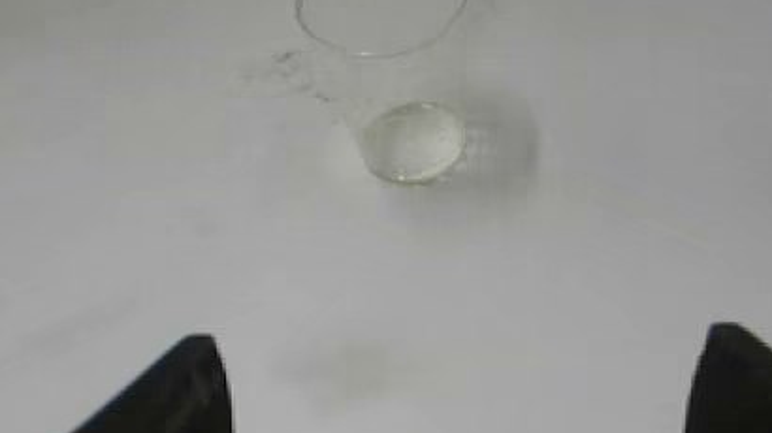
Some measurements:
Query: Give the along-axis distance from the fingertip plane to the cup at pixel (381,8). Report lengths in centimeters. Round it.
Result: Approximately 32 cm.
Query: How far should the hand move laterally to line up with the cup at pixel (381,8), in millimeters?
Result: Just about 30 mm left.
